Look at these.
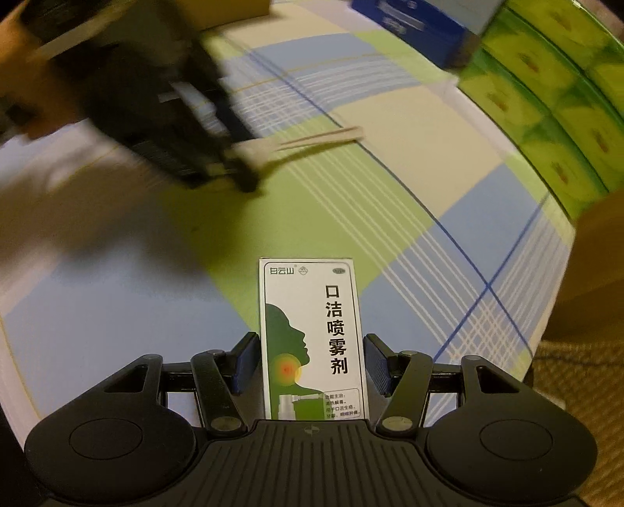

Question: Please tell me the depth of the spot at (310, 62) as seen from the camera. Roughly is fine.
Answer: 11 inches

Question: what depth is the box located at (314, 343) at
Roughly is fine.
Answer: 5 inches

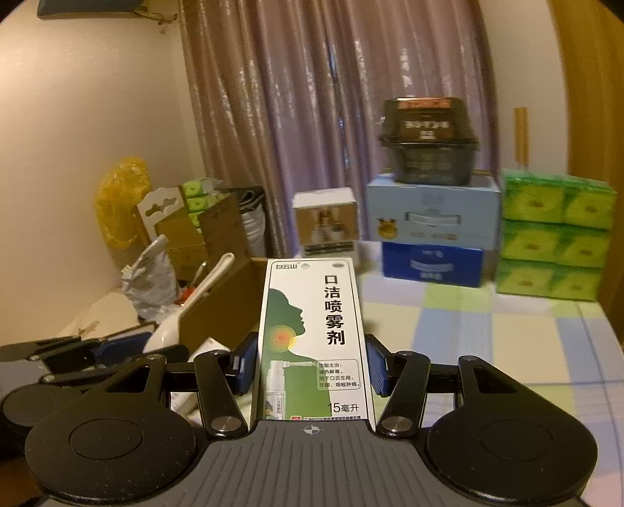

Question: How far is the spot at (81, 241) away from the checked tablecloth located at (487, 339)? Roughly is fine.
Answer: 72 inches

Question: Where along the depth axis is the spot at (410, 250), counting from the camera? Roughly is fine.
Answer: 23 inches

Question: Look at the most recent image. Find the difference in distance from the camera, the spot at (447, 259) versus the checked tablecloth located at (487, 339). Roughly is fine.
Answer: 5 inches

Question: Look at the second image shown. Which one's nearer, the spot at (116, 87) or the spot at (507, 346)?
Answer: The spot at (507, 346)

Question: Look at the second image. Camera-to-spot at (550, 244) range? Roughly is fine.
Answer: 17 inches

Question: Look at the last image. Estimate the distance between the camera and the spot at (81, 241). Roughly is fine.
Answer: 50 inches

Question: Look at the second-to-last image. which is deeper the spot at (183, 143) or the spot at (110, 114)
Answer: The spot at (183, 143)

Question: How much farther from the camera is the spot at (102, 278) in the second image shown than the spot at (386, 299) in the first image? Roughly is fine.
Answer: 48 inches

